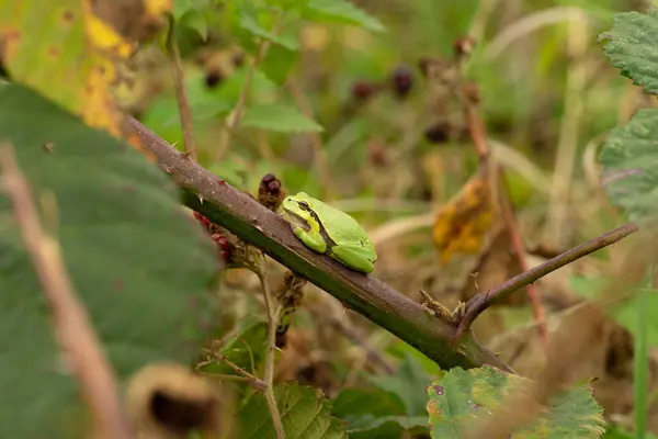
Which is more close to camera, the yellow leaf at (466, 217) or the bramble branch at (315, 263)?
The bramble branch is the nearer one.
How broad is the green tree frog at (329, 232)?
About 1.7 cm.
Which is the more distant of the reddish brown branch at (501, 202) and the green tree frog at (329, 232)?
The reddish brown branch is the more distant one.
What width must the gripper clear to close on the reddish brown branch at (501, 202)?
Maybe 0.6 cm.
